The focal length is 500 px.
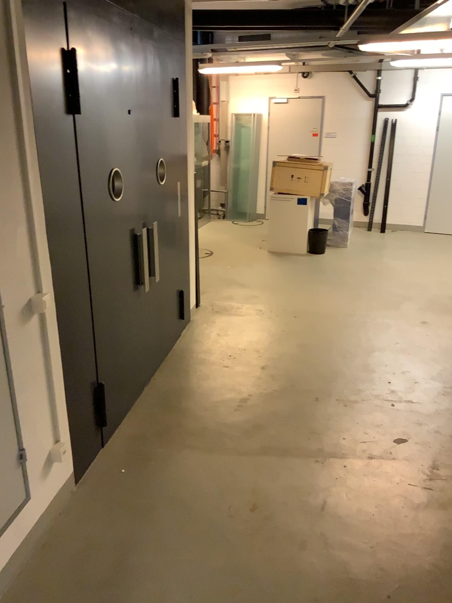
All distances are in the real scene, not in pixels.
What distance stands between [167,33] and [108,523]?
3.39m

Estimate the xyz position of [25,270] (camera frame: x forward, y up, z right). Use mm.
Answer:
(2115, 101, -839)

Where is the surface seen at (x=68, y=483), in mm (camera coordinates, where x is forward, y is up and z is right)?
(2670, -999, -833)

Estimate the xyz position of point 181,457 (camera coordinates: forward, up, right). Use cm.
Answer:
(300, -97, -26)

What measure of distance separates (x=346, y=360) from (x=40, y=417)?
8.81ft

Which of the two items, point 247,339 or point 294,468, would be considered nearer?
point 294,468

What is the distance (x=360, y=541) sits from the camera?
2398 millimetres

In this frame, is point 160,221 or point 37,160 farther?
point 160,221

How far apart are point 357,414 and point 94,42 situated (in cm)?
278

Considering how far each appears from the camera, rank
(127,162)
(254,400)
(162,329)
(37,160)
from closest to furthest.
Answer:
(37,160)
(127,162)
(254,400)
(162,329)

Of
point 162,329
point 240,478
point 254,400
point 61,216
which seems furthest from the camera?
point 162,329

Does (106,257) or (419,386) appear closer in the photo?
(106,257)

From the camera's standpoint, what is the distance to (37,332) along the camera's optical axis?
7.41ft

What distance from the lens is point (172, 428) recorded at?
3.28 meters

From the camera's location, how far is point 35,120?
7.03ft

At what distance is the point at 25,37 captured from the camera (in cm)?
203

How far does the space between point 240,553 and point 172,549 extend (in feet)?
1.05

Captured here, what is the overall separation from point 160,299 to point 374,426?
6.26ft

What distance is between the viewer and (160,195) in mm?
3945

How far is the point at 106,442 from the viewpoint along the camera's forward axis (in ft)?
10.2

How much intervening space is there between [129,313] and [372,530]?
1.96m

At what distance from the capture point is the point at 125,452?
3.03 m

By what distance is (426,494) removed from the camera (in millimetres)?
2709
